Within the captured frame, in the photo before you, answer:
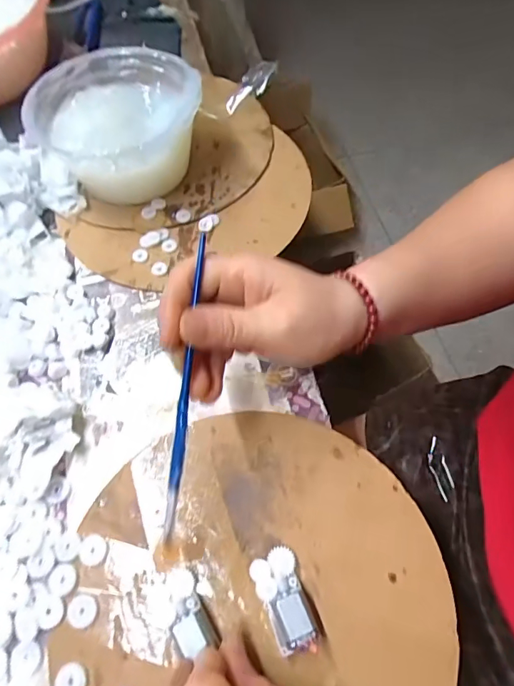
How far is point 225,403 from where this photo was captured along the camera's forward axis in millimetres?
329

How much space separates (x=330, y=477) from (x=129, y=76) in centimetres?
40.0

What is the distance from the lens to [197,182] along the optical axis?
16.64 inches

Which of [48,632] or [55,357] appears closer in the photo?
[48,632]

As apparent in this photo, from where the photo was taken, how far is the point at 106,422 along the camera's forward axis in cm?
32.1

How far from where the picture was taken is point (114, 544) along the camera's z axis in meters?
0.28

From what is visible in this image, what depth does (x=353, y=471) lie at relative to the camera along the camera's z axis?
29.4cm

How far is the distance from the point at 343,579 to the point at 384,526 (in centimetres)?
4.0

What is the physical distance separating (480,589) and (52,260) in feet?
1.41

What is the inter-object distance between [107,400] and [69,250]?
0.15 m

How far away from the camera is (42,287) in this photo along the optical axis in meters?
0.37

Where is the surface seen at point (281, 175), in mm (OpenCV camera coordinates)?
(23, -159, 425)

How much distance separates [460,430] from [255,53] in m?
1.50

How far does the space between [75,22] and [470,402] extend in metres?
0.65

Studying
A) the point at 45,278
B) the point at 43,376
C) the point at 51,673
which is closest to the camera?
the point at 51,673

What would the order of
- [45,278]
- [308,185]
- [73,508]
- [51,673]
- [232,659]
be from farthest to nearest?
1. [308,185]
2. [45,278]
3. [73,508]
4. [51,673]
5. [232,659]

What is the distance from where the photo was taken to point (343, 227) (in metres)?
1.21

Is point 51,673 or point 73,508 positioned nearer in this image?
point 51,673

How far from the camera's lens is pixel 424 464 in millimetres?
379

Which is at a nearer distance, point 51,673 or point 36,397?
point 51,673

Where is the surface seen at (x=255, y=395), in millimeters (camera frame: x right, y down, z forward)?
(-1, 39, 327)

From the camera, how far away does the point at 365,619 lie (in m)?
0.26

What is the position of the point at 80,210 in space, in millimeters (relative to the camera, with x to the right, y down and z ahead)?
(-159, -119, 405)
